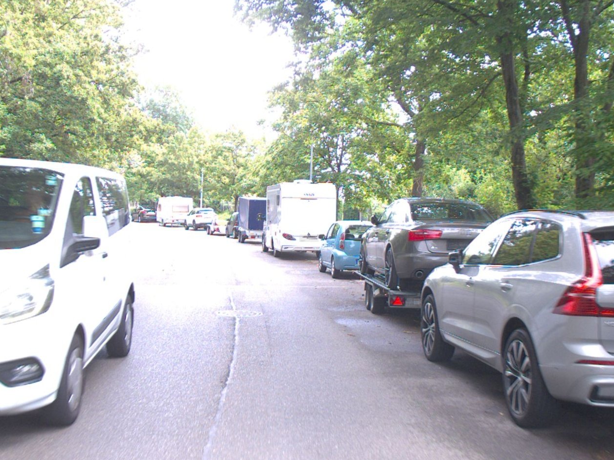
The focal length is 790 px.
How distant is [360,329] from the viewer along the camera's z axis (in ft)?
37.3

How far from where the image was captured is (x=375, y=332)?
11.2 meters

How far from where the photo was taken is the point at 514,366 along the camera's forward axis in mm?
6406

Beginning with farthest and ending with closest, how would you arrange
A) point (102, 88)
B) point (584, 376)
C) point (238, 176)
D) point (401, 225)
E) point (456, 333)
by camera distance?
point (238, 176)
point (102, 88)
point (401, 225)
point (456, 333)
point (584, 376)

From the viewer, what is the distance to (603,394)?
5.42 metres

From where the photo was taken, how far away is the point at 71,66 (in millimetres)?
24845

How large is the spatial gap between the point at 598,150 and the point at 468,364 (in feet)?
13.1

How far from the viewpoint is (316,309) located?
1381cm

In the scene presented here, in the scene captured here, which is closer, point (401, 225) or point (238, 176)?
point (401, 225)

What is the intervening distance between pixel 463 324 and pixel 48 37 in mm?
20287

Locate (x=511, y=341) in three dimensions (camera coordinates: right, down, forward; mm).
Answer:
(1720, 895, 6661)

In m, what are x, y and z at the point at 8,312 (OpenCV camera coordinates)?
(-2.07, 0.54, 5.46)

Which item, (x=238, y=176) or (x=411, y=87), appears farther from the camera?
(x=238, y=176)

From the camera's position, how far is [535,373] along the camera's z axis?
6.06 metres

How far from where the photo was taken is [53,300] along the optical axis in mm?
5936

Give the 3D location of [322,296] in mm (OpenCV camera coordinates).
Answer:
(325, 1297, 16234)

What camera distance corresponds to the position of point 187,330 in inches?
427

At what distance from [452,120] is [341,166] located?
24637 millimetres

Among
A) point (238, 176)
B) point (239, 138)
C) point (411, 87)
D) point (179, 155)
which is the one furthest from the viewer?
point (179, 155)

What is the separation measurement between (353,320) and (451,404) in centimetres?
559

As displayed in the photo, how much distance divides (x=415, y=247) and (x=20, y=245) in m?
6.66

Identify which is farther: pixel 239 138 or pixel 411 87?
pixel 239 138

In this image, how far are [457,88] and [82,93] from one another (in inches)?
439
